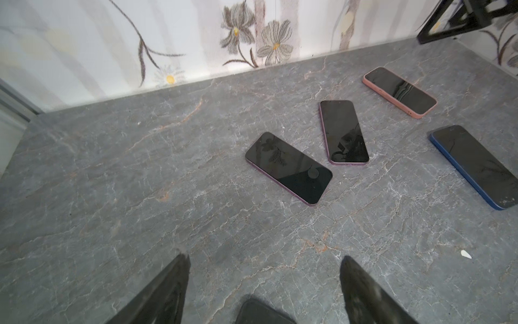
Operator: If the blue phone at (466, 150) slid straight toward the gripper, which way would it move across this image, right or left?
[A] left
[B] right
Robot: [A]
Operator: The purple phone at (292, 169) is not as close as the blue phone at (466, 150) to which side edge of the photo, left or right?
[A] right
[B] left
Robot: [A]
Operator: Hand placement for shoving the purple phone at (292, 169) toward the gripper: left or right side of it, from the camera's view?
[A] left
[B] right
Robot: [B]
